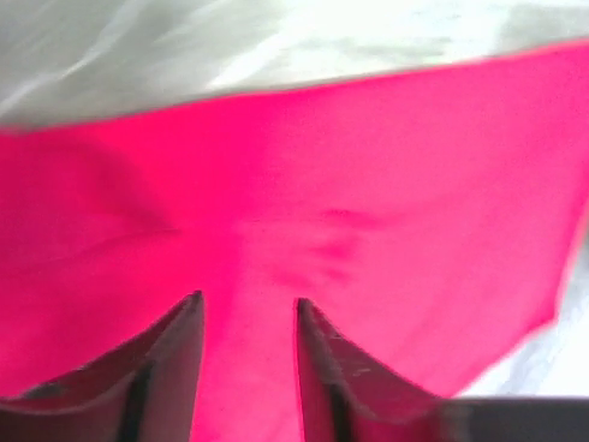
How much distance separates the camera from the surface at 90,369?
About 8.4 centimeters.
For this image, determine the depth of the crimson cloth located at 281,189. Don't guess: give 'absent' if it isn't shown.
The camera is 24.8 centimeters from the crimson cloth located at 281,189.
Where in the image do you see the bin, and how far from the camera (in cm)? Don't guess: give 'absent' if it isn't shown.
absent
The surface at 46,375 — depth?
I'd say 17.6 centimeters.
